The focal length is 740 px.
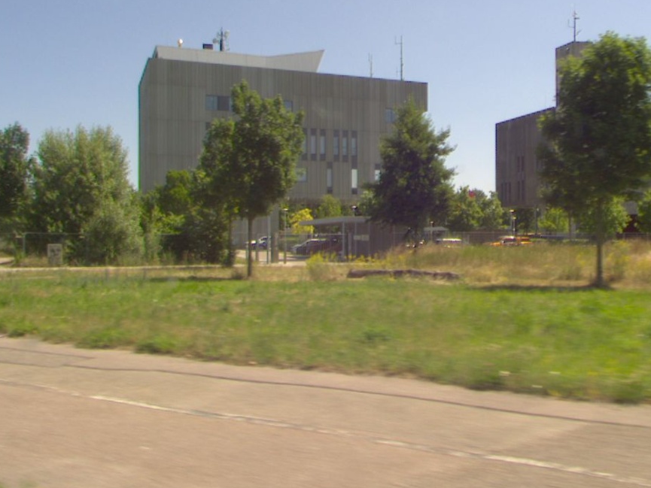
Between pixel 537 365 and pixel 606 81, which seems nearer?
pixel 537 365

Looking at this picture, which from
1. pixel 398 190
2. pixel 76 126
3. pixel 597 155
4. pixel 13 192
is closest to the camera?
pixel 597 155

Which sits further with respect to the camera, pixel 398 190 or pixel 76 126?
pixel 76 126

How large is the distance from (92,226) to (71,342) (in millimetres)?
38926

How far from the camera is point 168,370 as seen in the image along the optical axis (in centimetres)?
802

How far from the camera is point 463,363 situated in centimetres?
704

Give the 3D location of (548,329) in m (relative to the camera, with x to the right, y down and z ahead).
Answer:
(3.24, 1.20, 10.48)

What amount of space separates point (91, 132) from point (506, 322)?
1784 inches

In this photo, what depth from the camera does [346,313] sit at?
1250 centimetres

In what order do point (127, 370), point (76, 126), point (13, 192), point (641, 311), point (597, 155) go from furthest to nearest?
point (76, 126) > point (13, 192) > point (597, 155) > point (641, 311) > point (127, 370)

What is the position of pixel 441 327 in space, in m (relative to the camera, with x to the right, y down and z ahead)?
(1.69, 1.17, 10.61)

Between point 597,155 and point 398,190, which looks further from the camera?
point 398,190

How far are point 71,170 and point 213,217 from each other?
927 cm

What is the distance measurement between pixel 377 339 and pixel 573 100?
13809 millimetres

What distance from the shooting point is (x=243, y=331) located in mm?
10186

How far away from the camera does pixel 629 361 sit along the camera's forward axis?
739 centimetres

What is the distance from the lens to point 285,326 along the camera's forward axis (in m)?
11.0

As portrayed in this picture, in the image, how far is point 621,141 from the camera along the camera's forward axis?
760 inches

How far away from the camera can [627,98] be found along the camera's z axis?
2033cm

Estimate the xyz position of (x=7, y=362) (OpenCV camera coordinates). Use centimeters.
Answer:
(-354, 128, 872)

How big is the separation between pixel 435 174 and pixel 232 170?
666 inches

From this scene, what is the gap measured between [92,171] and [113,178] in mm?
1433

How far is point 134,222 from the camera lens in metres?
51.7
